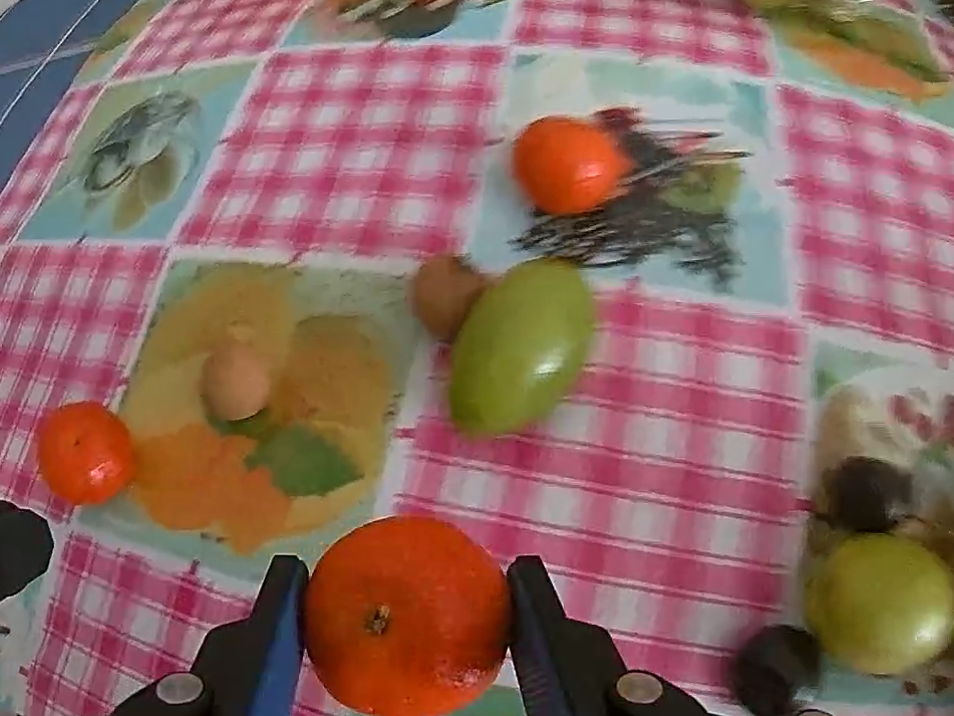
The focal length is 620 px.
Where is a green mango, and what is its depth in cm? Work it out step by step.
Location: (522, 346)
Edges: (472, 435), (568, 264)
Size in pixels = √((568 − 472)² + (435 − 264)²) = 196 px
Real size ≈ 5.5 cm
Distance = focal length × real size / size in pixels = 620 × 5.5 / 196 = 17.4 cm
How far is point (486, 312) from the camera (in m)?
0.167
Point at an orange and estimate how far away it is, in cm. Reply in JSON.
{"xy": [406, 618], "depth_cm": 10.1}
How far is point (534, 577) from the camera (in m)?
0.108
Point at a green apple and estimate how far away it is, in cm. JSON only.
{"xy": [883, 605], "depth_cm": 11.4}
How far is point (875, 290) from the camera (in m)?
0.170
